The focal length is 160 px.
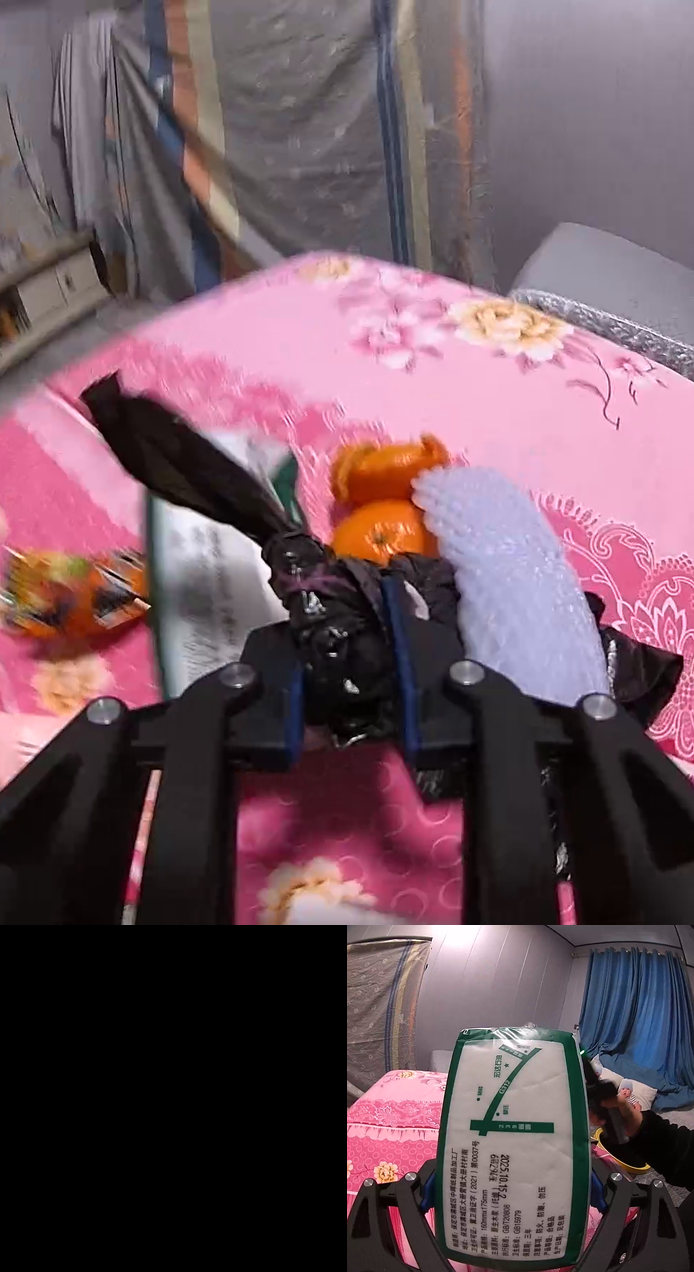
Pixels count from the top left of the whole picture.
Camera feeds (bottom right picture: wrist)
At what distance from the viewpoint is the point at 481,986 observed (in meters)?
1.705

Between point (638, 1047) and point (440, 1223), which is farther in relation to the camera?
point (638, 1047)

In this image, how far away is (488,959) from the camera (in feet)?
5.093

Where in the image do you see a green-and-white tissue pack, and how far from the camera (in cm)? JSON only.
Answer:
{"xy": [511, 1138], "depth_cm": 7.9}

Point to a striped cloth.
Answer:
(362, 1026)

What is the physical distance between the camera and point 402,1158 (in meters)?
0.222

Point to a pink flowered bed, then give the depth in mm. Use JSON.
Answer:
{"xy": [381, 1138], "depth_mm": 238}

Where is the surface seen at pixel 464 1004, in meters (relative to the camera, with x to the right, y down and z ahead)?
(-0.690, -1.169, 1.709)

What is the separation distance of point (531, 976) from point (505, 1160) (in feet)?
8.787

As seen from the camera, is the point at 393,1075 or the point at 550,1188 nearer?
the point at 550,1188

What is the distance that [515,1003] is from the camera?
2064 mm

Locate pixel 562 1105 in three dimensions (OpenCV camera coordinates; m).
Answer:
(0.022, 0.004, 0.085)

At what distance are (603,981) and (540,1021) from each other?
1222mm

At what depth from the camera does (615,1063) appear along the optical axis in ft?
5.120

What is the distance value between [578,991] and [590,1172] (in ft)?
9.743

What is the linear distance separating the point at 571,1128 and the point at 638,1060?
199.5 centimetres

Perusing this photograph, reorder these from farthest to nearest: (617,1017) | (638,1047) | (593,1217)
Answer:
(617,1017) → (638,1047) → (593,1217)

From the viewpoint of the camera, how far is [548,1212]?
0.066 meters

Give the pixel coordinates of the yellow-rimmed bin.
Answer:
(628, 1167)

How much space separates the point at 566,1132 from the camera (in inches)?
3.17

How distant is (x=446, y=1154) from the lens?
0.075 meters
